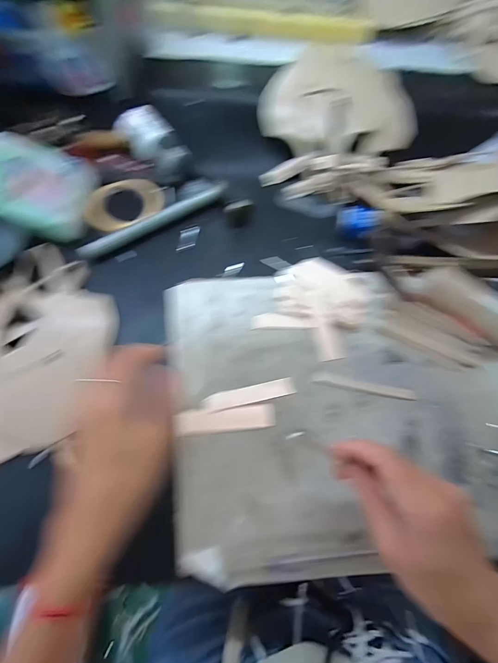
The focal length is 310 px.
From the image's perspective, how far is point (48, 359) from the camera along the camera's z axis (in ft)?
1.095

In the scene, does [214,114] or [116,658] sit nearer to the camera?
[214,114]

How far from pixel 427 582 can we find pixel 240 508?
15.0 centimetres

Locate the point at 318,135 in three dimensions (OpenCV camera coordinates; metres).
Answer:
(0.107, -0.301, 0.470)

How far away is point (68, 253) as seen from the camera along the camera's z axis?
1.312 ft

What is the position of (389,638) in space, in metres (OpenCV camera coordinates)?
(0.157, 0.344, 0.343)

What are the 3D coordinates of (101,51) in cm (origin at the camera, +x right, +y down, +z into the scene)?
(-19.0, -36.0, 39.4)

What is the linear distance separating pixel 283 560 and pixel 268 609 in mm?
161

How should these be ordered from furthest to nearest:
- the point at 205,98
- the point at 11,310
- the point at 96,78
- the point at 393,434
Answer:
the point at 205,98 → the point at 96,78 → the point at 11,310 → the point at 393,434

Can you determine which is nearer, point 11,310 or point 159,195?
point 11,310

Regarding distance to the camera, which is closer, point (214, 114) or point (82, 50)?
point (82, 50)

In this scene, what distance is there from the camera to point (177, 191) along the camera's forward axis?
0.478 m

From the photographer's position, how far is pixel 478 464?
0.306 meters

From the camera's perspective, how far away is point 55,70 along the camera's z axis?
399mm

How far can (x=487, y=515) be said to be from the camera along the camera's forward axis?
0.955ft

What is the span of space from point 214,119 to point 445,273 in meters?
0.404

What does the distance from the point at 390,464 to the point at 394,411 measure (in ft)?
0.443

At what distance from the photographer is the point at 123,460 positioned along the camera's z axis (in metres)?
0.207

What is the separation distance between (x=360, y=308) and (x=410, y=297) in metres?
0.061

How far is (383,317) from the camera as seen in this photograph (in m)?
0.369

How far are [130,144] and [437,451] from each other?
558 millimetres

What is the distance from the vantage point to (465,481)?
0.986 ft

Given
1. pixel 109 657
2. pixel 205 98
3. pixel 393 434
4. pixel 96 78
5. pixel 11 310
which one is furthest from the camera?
pixel 109 657
